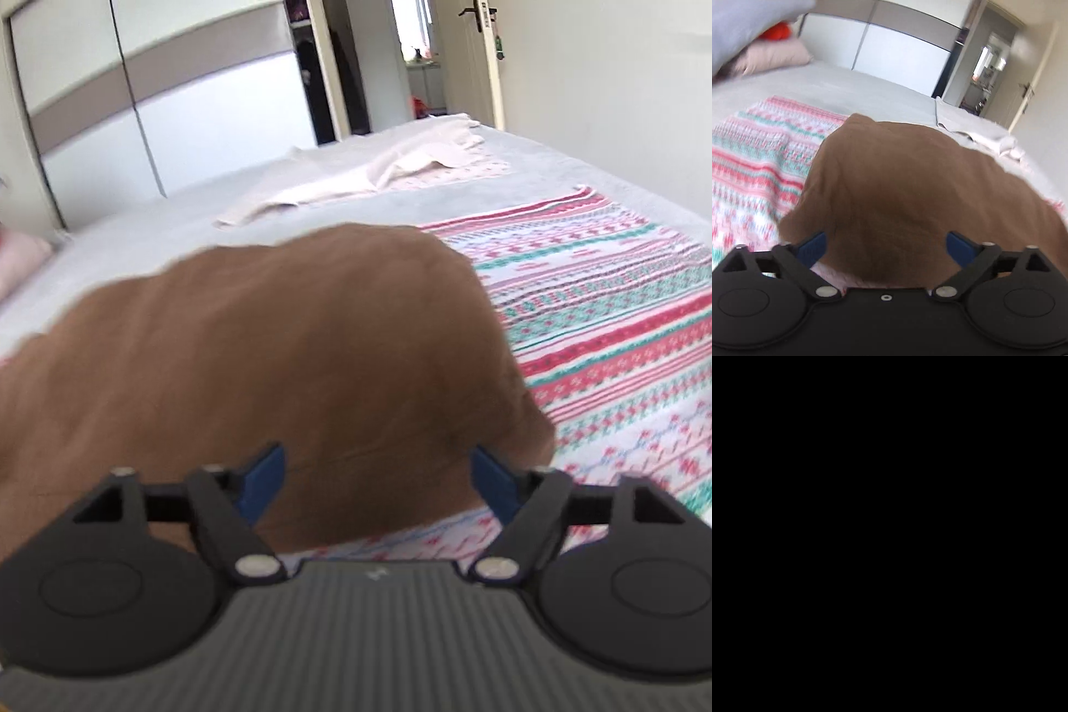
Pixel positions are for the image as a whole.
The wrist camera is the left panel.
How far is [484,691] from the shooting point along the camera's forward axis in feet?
0.12

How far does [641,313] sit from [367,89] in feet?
10.91

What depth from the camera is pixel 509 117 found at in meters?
1.57

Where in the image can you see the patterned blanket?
(646, 340)

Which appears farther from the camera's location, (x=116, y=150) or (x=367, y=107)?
(x=367, y=107)

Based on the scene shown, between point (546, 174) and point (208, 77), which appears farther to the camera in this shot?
point (208, 77)

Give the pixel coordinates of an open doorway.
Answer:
(421, 61)

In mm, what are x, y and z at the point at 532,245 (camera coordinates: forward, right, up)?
(456, 217, 137)

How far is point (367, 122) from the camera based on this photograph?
9.888ft

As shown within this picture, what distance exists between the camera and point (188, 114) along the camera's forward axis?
5.175 feet

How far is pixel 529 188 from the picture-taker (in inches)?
25.40

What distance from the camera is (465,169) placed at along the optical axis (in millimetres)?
743

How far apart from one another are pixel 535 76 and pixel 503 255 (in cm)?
140.3

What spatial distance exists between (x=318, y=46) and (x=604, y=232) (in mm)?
1701

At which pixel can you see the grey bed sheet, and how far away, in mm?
[207, 198], 1103 mm

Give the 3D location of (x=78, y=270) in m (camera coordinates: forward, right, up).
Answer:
(0.912, -0.766, 0.235)

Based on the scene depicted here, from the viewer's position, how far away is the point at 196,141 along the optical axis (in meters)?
1.67

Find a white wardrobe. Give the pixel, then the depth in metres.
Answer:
(180, 110), 1.557 metres

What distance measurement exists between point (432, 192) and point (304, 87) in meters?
1.37

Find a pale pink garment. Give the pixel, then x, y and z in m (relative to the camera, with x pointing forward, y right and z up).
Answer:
(371, 176), at (0.774, 0.030, 0.368)

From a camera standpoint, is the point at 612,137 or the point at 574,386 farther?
the point at 612,137

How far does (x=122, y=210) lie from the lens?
71.45 inches
